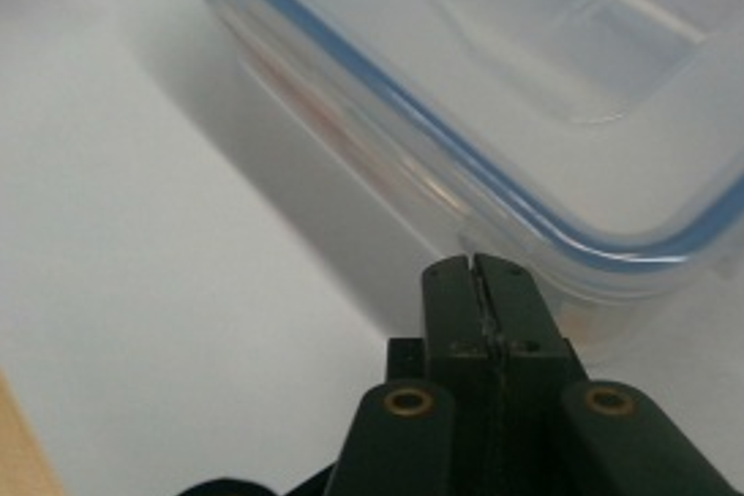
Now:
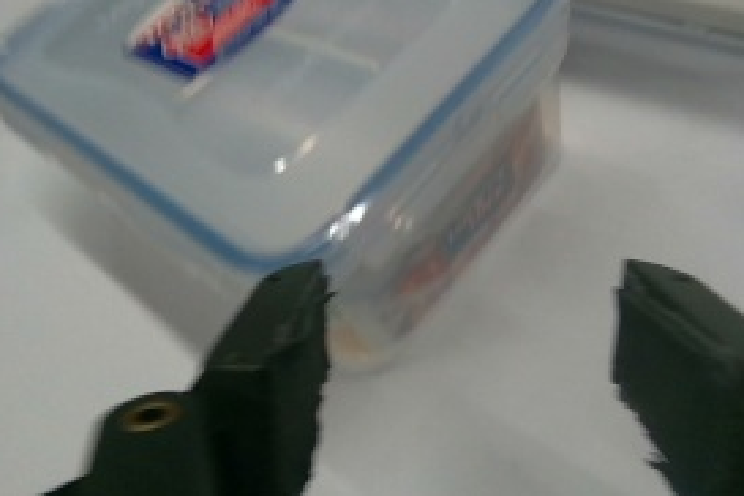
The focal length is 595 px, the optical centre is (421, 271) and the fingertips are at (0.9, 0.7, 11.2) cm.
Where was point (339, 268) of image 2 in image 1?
[687, 274]
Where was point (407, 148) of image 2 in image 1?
out of view
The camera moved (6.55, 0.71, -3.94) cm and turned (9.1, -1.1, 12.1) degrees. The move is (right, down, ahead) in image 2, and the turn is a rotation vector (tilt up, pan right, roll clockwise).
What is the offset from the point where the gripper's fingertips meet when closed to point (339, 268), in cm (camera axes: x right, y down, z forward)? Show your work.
In image 1: (687, 274)
Lens distortion: small
Without the rotation = (687, 274) rotated by (-9.1, 1.1, -12.1) degrees = (707, 311)
Disparity in x = 707 - 339 = 368 px
Pixels from centre = 707 - 421 = 286 px
Depth = (focal length · move right - pixels from centre · move ahead) / disparity = (595 · 6.55 - 286 · (-3.94)) / 368 = (3897.25 - (-1126.84)) / 368 = 5024.09 / 368 = 13.7 cm
Right of the camera = (x - centre x) · depth / focal length = (339 - 421) · 13.7 / 595 = -1.9 cm
Down from the camera = (y - centre y) · depth / focal length = (268 - 271) · 13.7 / 595 = -0.1 cm
From the fingertips = (right, down, depth) - fingertips = (-1.9, -0.1, 13.7) - (0.9, 0.7, 11.2) = (-2.8, -0.8, 2.5) cm
If I closed now, would that point be between the fingertips? no
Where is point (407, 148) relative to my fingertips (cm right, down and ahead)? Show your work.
In image 1: out of view, so can't triangulate
Estimated depth ≈ 14.3 cm
Right of the camera = (x - centre x) · depth / focal length = (407 - 421) · 14.3 / 595 = -0.3 cm
Down from the camera = (y - centre y) · depth / focal length = (148 - 271) · 14.3 / 595 = -3.0 cm
From the fingertips = (right, down, depth) - fingertips = (-0.3, -3.0, 14.3) - (0.9, 0.7, 11.2) = (-1.2, -3.7, 3.1) cm
If I closed now, would that point be between the fingertips? no
